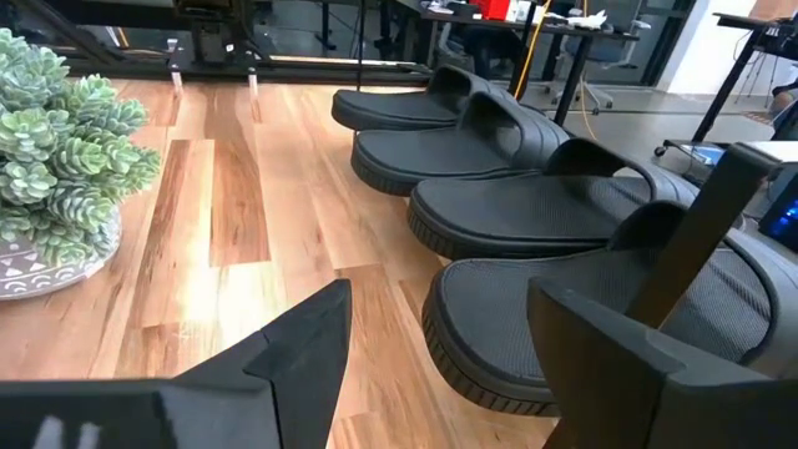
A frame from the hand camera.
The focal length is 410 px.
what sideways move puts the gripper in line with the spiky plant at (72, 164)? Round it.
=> left: 18 centimeters
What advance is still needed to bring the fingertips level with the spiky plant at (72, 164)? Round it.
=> 11 centimeters
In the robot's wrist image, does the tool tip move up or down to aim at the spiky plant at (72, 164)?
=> up
